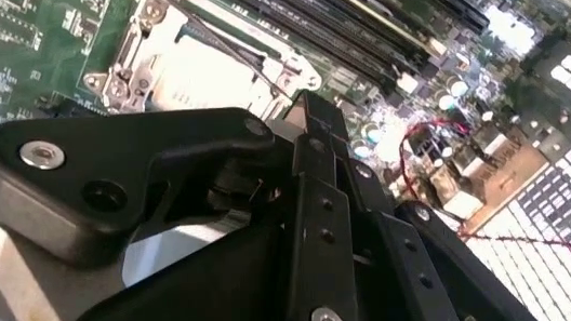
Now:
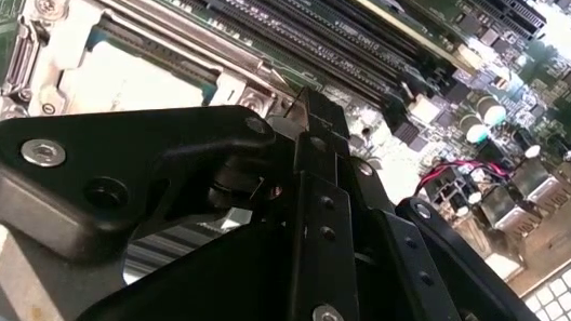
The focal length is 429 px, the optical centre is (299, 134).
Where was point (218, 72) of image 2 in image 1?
[264, 57]
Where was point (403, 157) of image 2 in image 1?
[394, 120]
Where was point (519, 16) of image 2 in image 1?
[471, 19]
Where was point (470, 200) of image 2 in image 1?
[444, 154]
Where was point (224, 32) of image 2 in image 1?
[269, 29]
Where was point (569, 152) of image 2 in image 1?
[514, 117]
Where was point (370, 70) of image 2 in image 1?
[370, 56]
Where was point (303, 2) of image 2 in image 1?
[323, 8]
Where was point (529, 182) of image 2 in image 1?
[487, 141]
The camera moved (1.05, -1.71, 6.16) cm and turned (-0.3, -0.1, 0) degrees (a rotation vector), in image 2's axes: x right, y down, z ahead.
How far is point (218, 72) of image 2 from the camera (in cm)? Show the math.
Same point in image 1: (264, 57)
Lens distortion: small
With the camera's turn undone = (264, 57) rotated by (0.3, 0.1, 0) degrees = (265, 55)
Disparity in x = 265 - 218 = 47 px
Pixels from centre = 265 - 299 = -34 px
Depth = (focal length * move right - pixels from centre * move ahead) / disparity = (429 * 1.05 - (-34) * 6.16) / 47 = (450.45 - (-209.44)) / 47 = 659.89 / 47 = 14.0 cm
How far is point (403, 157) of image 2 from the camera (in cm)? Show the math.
Same point in image 1: (394, 120)
Lens distortion: small
With the camera's turn undone = (394, 120) rotated by (0.3, 0.1, 0) degrees = (395, 118)
Disparity in y = 118 - 157 = -39 px
Pixels from centre = 118 - 134 = -16 px
Depth = (focal length * move down - pixels from centre * move ahead) / disparity = (429 * (-1.71) - (-16) * 6.16) / (-39) = (-733.59 - (-98.56)) / (-39) = -635.03 / (-39) = 16.3 cm
